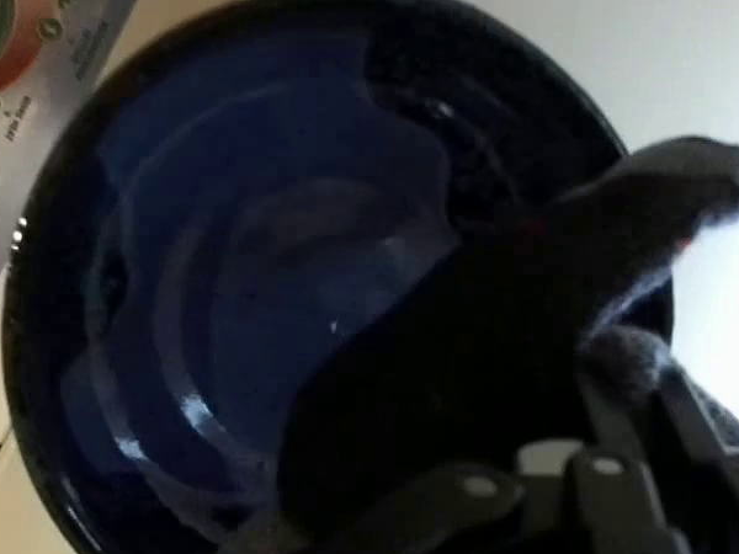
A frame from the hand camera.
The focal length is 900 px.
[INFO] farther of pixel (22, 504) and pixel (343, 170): pixel (22, 504)
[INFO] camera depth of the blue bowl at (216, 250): 25.7 centimetres
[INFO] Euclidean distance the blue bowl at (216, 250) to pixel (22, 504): 26.3 centimetres
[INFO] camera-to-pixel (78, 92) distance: 42.7 centimetres
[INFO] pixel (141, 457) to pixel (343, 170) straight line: 9.6 centimetres
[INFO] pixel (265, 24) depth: 23.1 centimetres
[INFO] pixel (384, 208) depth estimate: 26.6 centimetres
